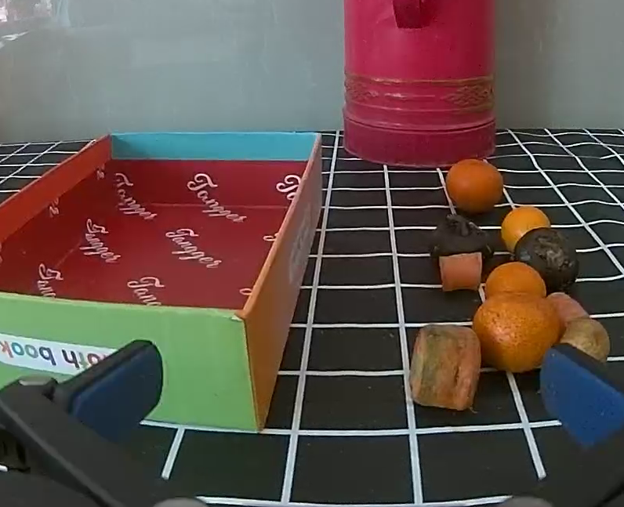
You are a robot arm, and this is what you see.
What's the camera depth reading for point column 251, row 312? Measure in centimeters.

20.4 centimetres

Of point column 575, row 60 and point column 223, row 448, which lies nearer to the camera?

Point column 223, row 448

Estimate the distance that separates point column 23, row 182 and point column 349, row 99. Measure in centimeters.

32.6 centimetres

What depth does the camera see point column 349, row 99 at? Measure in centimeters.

53.9 centimetres

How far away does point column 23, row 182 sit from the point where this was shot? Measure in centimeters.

51.6 centimetres

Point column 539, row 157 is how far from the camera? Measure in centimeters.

51.8 centimetres

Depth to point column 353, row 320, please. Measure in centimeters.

29.8 centimetres

